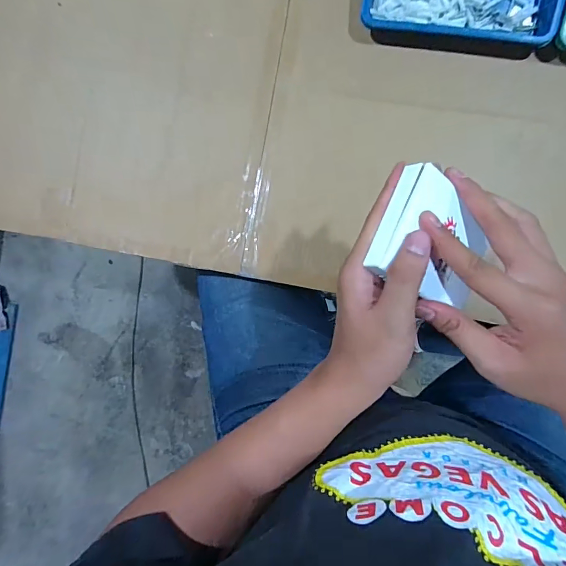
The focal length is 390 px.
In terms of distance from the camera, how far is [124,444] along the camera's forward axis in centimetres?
137.2

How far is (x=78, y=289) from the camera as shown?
1.37m

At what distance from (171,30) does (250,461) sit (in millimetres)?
574

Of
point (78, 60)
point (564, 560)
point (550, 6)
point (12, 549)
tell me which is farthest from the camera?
point (12, 549)

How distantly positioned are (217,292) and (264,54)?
0.34 metres

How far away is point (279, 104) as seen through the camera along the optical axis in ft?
1.74

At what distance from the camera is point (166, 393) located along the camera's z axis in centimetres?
136.0

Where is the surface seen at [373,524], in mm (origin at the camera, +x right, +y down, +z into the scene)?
(56, 148, 251)

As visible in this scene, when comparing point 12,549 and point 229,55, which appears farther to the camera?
point 12,549

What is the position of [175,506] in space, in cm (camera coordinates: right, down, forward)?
(-8.5, 17.6, 32.7)

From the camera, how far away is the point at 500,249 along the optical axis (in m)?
0.27

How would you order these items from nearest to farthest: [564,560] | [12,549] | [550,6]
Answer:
[564,560] → [550,6] → [12,549]

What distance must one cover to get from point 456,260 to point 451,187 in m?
0.06

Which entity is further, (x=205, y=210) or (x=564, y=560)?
(x=205, y=210)

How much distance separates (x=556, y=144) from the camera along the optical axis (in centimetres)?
49.9

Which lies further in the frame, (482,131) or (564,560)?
(482,131)

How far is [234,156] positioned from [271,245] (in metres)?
0.14

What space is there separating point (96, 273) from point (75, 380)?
14.93 inches

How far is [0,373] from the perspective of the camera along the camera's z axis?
139.1 centimetres

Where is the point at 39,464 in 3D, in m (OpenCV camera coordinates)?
(-0.832, 0.613, 1.399)

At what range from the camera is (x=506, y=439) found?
48.8 centimetres

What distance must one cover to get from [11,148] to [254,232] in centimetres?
37.4

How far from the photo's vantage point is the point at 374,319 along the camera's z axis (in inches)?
10.45
